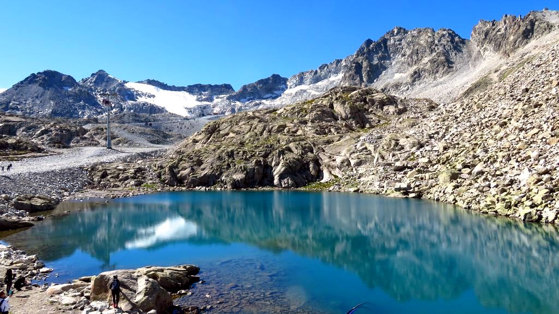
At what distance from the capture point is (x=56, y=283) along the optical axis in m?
21.6

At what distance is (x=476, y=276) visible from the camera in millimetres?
22703

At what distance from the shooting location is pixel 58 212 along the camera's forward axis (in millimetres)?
48188

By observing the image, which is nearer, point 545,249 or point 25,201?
point 545,249

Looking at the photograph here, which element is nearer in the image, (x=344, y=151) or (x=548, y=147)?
(x=548, y=147)

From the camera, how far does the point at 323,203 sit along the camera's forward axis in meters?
53.8

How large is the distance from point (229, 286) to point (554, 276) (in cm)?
1973

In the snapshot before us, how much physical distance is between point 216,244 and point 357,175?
4050 cm

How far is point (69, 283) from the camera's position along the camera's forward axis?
71.4 ft

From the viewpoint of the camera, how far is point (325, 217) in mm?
43844

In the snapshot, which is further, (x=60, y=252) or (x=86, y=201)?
(x=86, y=201)

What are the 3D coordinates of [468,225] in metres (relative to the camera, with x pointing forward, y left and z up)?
(35.00, -18.31, -6.66)

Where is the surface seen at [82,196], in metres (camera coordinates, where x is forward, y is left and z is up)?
(64.19, 35.03, -6.98)

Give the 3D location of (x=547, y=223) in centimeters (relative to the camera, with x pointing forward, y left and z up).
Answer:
(3256, -2411, -595)

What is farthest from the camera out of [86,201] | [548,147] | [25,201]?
[86,201]

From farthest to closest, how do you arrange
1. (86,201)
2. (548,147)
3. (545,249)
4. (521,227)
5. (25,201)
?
(86,201)
(25,201)
(548,147)
(521,227)
(545,249)

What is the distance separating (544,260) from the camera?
81.6 ft

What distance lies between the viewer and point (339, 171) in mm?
72250

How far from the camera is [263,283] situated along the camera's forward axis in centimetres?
2225

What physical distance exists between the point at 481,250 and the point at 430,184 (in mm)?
26456

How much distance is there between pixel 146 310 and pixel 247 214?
1267 inches

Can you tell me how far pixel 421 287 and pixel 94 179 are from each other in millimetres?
72999

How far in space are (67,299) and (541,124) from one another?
53344 mm
